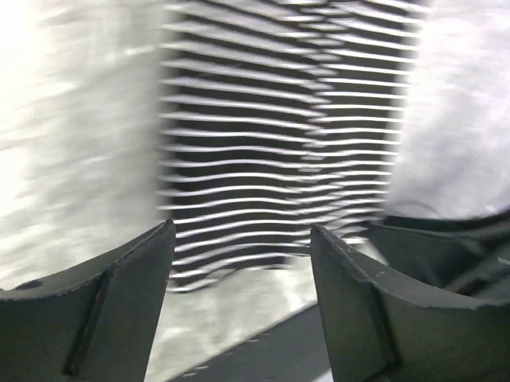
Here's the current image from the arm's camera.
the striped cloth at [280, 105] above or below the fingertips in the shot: above
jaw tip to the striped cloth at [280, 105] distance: 11.6 centimeters
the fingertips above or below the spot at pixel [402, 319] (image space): above
